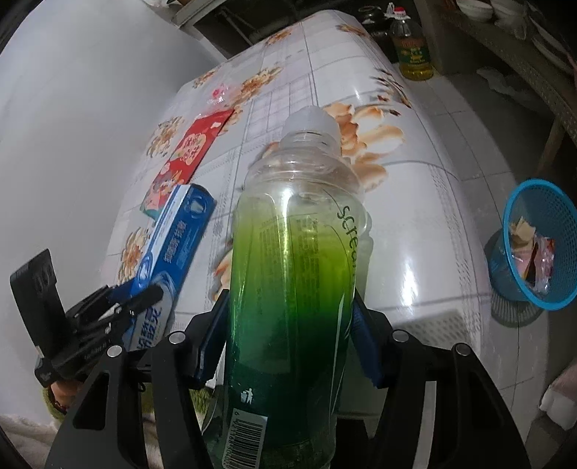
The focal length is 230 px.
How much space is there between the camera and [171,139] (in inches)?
16.84

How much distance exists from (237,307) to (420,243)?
105 mm

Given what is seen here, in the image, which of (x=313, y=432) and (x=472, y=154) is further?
(x=472, y=154)

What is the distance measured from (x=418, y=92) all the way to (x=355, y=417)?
1.032 meters

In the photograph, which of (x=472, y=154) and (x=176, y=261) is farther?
(x=472, y=154)

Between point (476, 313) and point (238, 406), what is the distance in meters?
0.139

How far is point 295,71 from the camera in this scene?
0.271m

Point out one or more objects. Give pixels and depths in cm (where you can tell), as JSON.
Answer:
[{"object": "green drink bottle", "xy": [293, 274], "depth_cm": 8.5}, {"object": "blue basket", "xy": [512, 230]}]

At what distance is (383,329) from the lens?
0.079m

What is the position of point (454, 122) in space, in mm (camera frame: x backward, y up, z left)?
(-572, 396, -585)

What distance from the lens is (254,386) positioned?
0.238 feet

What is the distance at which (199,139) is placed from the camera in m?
0.321

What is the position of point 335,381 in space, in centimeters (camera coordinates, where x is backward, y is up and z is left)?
(-7.8, -6.0, -2.0)

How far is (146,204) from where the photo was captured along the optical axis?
0.317 metres

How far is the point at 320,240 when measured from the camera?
0.293ft

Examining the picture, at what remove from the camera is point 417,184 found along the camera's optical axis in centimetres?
13.2

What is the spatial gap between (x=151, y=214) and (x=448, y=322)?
1.182ft

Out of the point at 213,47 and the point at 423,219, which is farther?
the point at 213,47
